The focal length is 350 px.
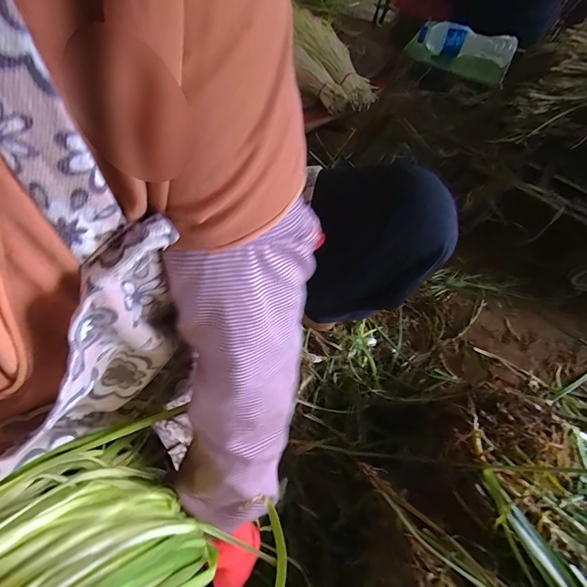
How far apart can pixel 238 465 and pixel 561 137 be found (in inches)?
36.20

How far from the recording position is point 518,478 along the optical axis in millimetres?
424

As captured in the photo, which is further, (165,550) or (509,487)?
(509,487)

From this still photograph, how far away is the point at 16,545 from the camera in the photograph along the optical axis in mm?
188

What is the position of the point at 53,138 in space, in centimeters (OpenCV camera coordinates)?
(-7.4, -4.8, 10.6)

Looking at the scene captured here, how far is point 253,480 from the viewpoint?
264mm

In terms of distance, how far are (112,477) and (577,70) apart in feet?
3.583

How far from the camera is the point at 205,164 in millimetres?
130

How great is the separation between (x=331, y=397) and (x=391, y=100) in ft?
3.524

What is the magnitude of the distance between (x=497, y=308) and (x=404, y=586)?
65.8 cm

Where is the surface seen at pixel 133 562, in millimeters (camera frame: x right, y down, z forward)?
(-93, 156, 199)

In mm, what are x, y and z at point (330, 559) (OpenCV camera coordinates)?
(50, 365, 478)

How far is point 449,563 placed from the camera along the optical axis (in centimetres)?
35.7

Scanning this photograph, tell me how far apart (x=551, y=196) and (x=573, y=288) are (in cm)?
24.2

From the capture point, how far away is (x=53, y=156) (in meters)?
0.110

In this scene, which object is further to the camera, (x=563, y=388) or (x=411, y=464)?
(x=563, y=388)

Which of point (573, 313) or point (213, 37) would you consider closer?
point (213, 37)

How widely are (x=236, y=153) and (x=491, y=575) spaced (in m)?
0.465

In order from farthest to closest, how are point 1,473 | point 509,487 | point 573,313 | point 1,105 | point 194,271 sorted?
1. point 573,313
2. point 509,487
3. point 1,473
4. point 194,271
5. point 1,105

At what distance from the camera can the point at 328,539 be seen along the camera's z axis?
1.629 feet

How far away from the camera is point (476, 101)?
1.184 m

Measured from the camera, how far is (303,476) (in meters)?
0.566

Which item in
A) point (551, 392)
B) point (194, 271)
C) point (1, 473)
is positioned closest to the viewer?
point (194, 271)
